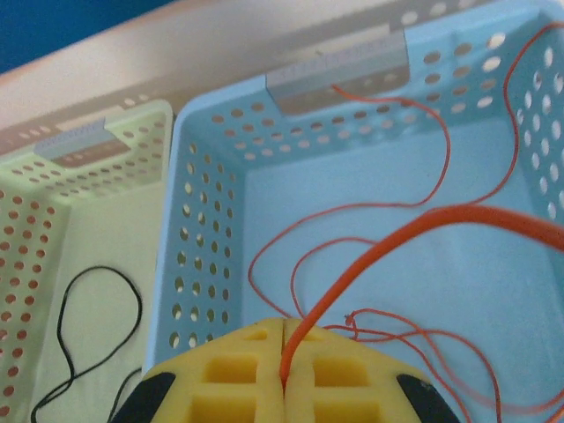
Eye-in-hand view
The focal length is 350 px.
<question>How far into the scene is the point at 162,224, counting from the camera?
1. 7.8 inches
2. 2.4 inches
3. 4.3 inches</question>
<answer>1</answer>
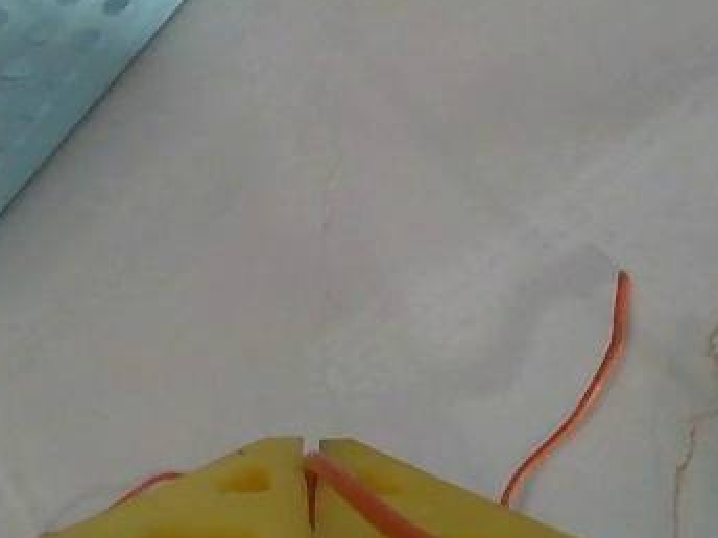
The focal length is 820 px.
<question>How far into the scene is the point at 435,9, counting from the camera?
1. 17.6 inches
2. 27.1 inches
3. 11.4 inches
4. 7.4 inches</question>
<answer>4</answer>
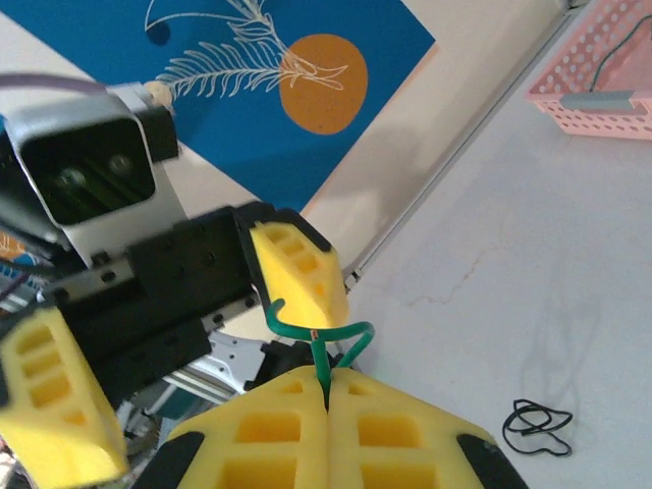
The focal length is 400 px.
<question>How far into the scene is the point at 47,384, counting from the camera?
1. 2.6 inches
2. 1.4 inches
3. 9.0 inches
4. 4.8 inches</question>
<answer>4</answer>
